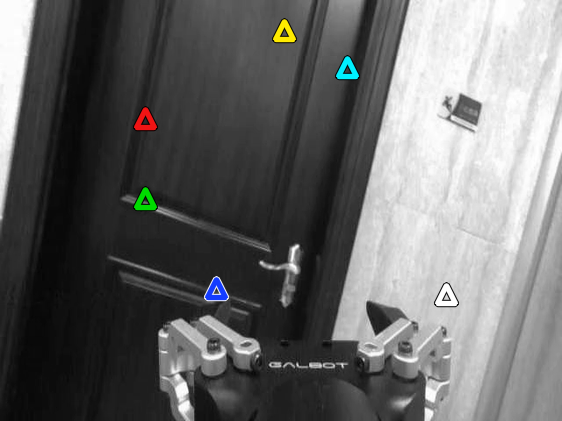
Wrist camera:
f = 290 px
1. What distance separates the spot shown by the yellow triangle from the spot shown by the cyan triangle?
19.4 centimetres.
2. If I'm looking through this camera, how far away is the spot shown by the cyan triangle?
81.7 centimetres.
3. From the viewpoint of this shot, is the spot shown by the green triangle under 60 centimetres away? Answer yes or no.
No.
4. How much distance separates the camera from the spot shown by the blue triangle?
80.1 centimetres.
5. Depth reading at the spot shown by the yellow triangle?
79.5 centimetres.
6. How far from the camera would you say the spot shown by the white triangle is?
78.6 centimetres.
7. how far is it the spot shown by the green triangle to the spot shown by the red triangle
16.0 centimetres.
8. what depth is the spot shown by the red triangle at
76.0 centimetres.
